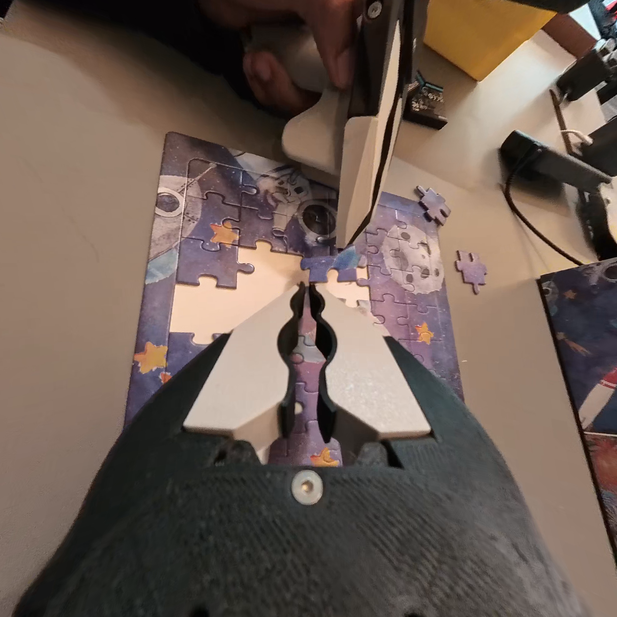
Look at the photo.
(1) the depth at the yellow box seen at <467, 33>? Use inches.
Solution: ~11.0 in
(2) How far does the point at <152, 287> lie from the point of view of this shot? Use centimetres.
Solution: ~13.6 cm
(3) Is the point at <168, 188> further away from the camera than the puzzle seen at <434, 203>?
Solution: No
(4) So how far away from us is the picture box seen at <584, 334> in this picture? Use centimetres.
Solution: ~23.7 cm
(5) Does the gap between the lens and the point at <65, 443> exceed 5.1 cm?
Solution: Yes
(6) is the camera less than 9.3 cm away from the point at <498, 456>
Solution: Yes
